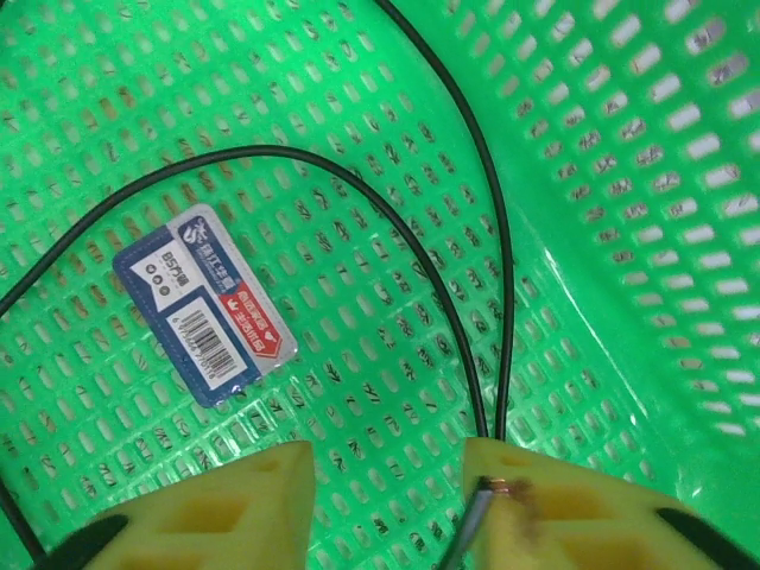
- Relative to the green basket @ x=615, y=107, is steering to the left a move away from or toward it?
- Away from.
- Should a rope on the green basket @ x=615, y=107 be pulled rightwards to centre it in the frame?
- No.
